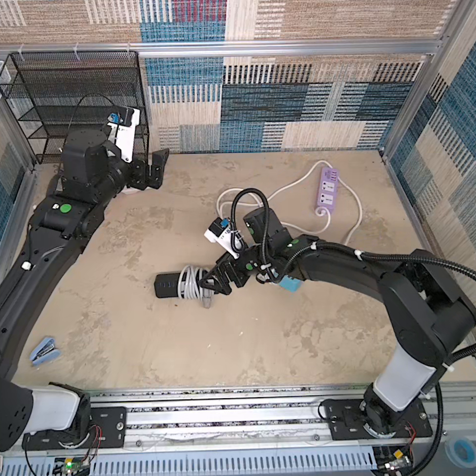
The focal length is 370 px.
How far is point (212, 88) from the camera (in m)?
1.084
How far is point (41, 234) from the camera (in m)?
0.504
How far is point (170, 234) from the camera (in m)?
1.046
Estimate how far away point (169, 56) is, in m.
0.999
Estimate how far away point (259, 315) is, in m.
0.898
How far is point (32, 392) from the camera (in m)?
0.489
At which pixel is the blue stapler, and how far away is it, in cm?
(47, 351), 82.3 cm
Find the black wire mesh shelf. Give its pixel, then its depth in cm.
(55, 97), 110.2 cm
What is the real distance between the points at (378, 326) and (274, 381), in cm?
28.5
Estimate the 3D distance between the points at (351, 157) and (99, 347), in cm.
95.7
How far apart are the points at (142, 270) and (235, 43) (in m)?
0.638
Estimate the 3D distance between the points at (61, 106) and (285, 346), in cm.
88.8
